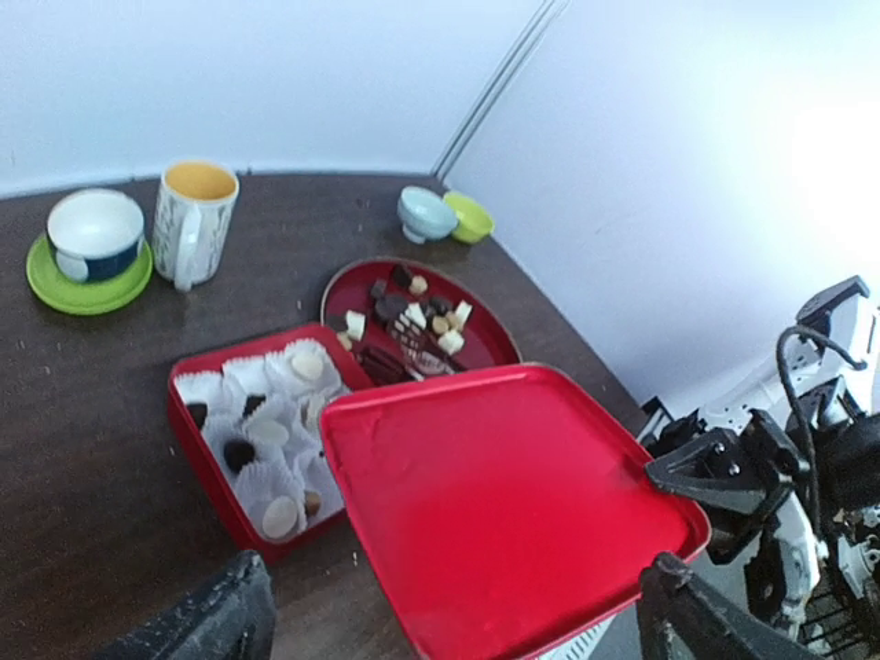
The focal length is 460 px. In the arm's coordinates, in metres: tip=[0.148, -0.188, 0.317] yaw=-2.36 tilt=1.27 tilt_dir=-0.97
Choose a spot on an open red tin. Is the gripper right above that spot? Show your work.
Open red tin: pixel (182, 414)
Spot straight below the gripper: (254, 658)
Error right in the image ≈ -0.109 m
Error up in the image ≈ 0.167 m
Image right, in the arm's axes = (cos(yaw), sin(yaw)) = (cos(-2.36), sin(-2.36)) = (-0.710, -0.704)
Image up, in the arm's axes = (-sin(yaw), cos(yaw)) = (0.704, -0.710)
Move = error right × image right + error up × image up = -0.109 × (-0.710, -0.704) + 0.167 × (0.704, -0.710) = (0.195, -0.042) m
Goal = tip + move = (0.148, -0.188) + (0.195, -0.042) = (0.343, -0.230) m
Length of the move = √(0.195² + (-0.042)²) = 0.199 m
Lined up (within 0.02 m)? 0.199 ≥ 0.02, so no
